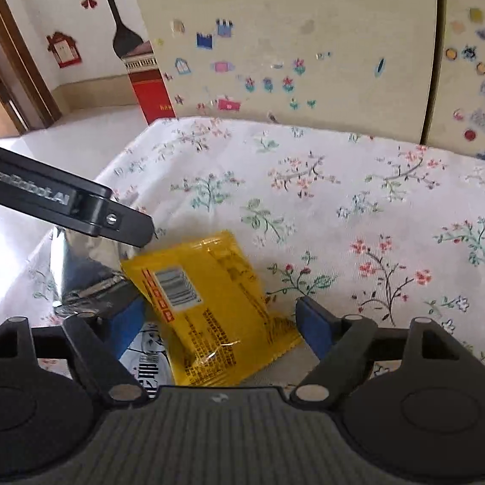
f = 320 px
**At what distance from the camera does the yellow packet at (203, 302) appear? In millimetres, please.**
roughly 131 millimetres

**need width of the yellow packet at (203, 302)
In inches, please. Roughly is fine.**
roughly 2 inches

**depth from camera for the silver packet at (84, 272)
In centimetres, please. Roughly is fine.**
roughly 14 centimetres

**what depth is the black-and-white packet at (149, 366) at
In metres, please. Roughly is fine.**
roughly 0.16 metres

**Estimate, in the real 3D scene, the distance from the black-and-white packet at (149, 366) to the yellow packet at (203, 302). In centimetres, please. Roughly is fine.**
roughly 6 centimetres

